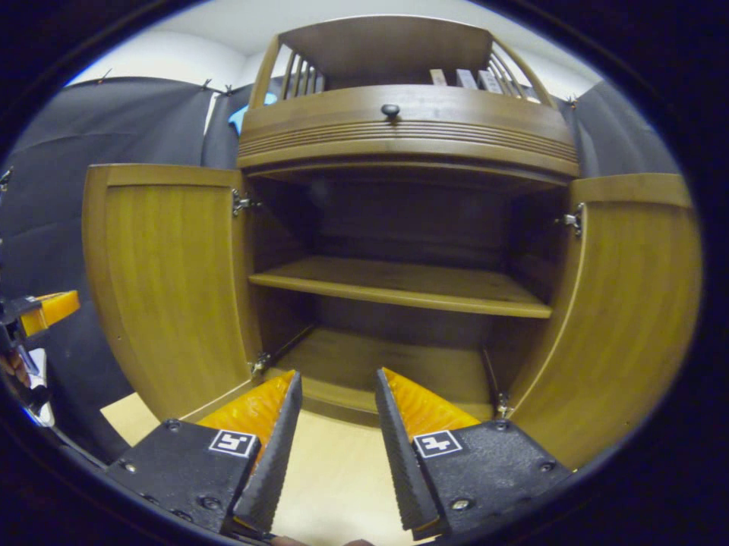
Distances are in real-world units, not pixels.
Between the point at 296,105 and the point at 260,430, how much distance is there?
1.500ft

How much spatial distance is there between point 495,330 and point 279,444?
25.36 inches

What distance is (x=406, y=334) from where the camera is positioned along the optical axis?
2.345 ft

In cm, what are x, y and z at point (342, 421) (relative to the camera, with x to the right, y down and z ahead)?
(-4.3, 40.1, 48.0)

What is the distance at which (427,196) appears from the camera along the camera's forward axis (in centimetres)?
57.8

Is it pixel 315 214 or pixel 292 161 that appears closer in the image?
pixel 292 161

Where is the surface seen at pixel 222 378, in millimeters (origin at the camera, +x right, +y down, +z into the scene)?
(-275, 240, 379)

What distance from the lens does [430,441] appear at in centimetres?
6.3

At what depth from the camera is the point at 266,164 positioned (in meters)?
0.335

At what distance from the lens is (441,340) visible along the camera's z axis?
2.273 ft

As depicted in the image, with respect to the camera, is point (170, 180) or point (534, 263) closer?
point (170, 180)

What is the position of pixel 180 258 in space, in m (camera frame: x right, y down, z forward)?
(-0.268, -0.027, 0.282)

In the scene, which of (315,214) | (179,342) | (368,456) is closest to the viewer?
(179,342)

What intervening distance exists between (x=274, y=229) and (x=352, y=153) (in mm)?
263

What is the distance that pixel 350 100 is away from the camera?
11.08 inches

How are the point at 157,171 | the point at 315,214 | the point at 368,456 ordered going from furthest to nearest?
1. the point at 315,214
2. the point at 368,456
3. the point at 157,171

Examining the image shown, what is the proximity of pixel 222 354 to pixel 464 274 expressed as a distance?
534 millimetres

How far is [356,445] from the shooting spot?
400 millimetres

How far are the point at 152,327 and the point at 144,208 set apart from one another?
7.62 inches

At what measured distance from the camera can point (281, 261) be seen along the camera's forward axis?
20.18 inches

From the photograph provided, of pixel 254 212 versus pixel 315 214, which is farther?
pixel 315 214

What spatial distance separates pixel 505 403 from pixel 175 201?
0.683 meters

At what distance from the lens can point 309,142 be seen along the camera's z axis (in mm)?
310
